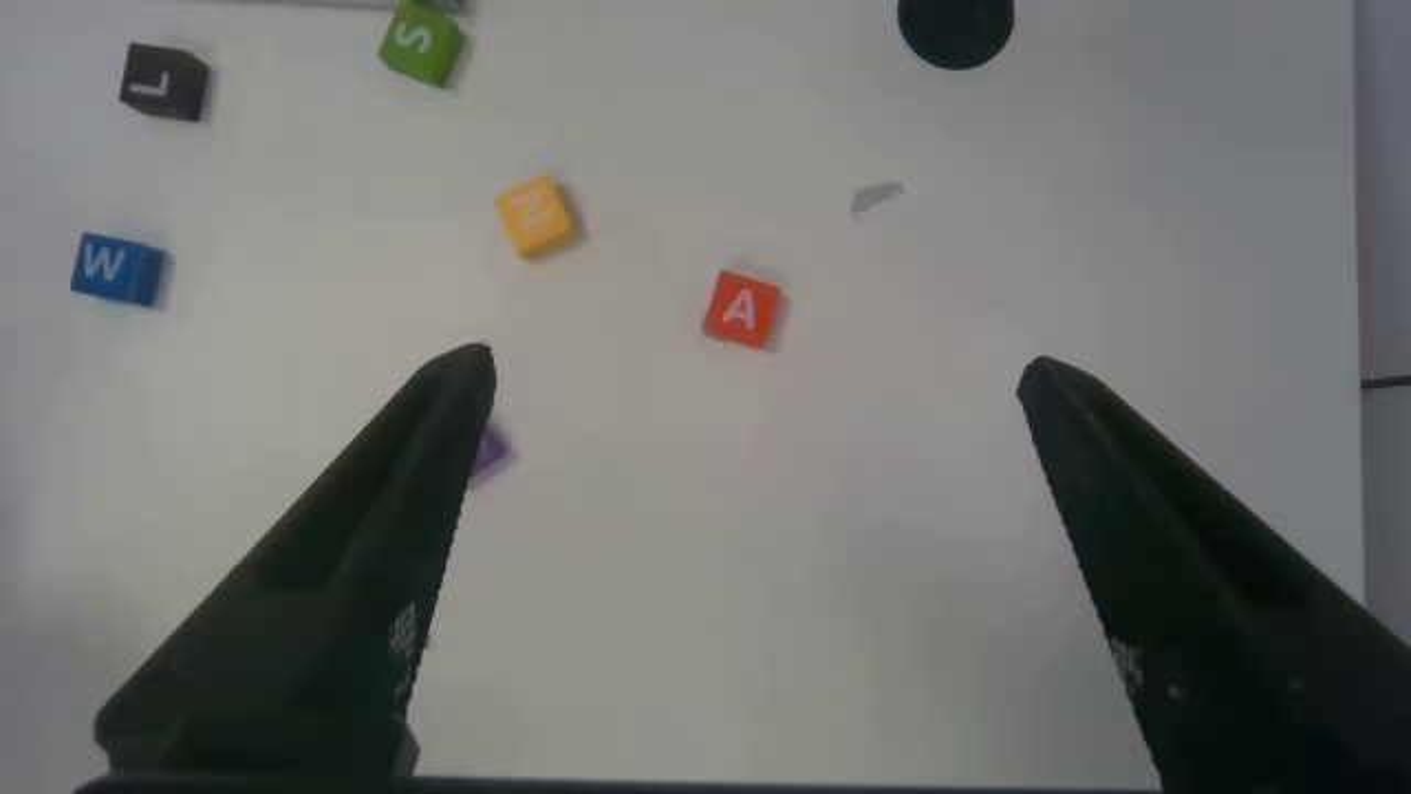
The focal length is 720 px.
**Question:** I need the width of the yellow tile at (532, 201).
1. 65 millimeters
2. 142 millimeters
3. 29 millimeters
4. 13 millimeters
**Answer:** 3.

